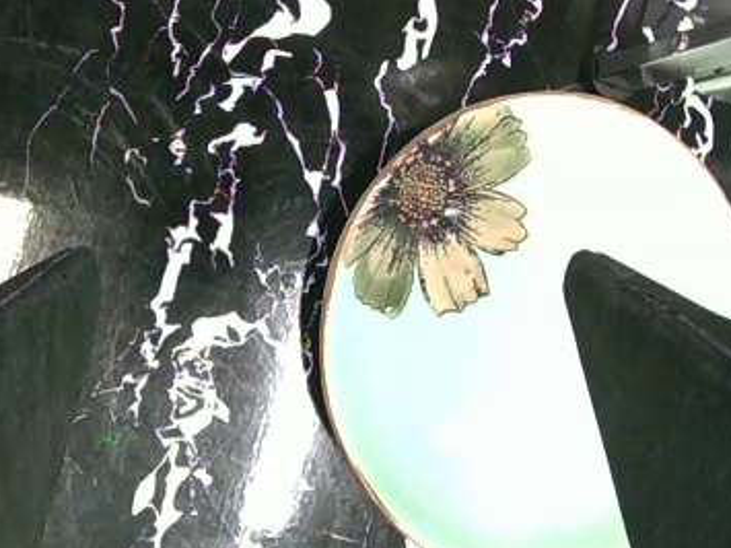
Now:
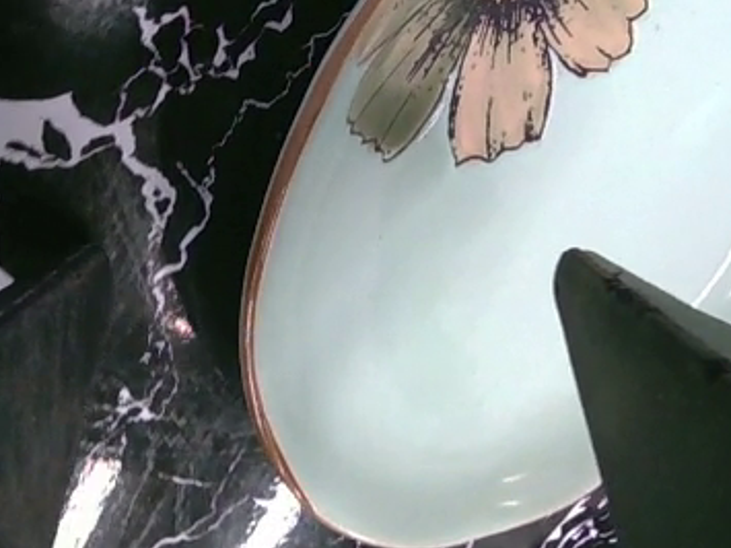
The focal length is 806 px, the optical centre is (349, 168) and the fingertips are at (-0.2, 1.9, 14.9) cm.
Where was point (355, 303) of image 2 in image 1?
[400, 404]
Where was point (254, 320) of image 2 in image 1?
[333, 410]
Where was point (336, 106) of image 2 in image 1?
[343, 289]
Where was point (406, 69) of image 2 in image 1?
[384, 268]
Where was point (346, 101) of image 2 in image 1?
[350, 286]
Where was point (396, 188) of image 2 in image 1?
[404, 333]
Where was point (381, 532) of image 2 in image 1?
out of view
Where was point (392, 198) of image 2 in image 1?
[403, 339]
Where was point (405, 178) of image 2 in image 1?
[407, 327]
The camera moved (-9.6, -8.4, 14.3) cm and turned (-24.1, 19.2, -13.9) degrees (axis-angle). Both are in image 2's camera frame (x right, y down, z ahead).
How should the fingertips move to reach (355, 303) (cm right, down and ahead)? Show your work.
In image 1: (400, 404)
Lens distortion: small
With the camera's turn undone = (400, 404) rotated by (24.1, -19.2, 13.9) degrees = (108, 32)
Disparity in y = 32 − 303 = -271 px
Pixels from centre = 32 − 168 = -136 px
Depth = (focal length × move down − pixels from centre × move ahead) ÷ disparity = (806 × (-8.4) − (-136) × 14.3) ÷ (-271) = (-6770.4 − (-1944.8)) ÷ (-271) = -4825.6 ÷ (-271) = 17.8 cm
Right of the camera = (x − centre x) × depth ÷ focal length = (355 − 349) × 17.8 ÷ 806 = 0.1 cm
Down from the camera = (y − centre y) × depth ÷ focal length = (303 − 168) × 17.8 ÷ 806 = 3.0 cm
From the fingertips = (right, down, depth) − fingertips = (0.1, 3.0, 17.8) − (-0.2, 1.9, 14.9) = (0.3, 1.1, 2.9) cm
If I closed now, would that point be between the fingertips? no
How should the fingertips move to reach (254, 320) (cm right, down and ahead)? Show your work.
In image 1: (333, 410)
Lens distortion: small
With the camera's turn undone = (333, 410) rotated by (24.1, -19.2, 13.9) degrees = (35, 22)
Disparity in y = 22 − 320 = -298 px
Pixels from centre = 22 − 168 = -146 px
Depth = (focal length × move down − pixels from centre × move ahead) ÷ disparity = (806 × (-8.4) − (-146) × 14.3) ÷ (-298) = (-6770.4 − (-2087.8)) ÷ (-298) = -4682.6 ÷ (-298) = 15.7 cm
Right of the camera = (x − centre x) × depth ÷ focal length = (254 − 349) × 15.7 ÷ 806 = -1.9 cm
Down from the camera = (y − centre y) × depth ÷ focal length = (320 − 168) × 15.7 ÷ 806 = 3.0 cm
From the fingertips = (right, down, depth) − fingertips = (-1.9, 3.0, 15.7) − (-0.2, 1.9, 14.9) = (-1.7, 1.1, 0.8) cm
If I closed now, would that point be between the fingertips? maybe
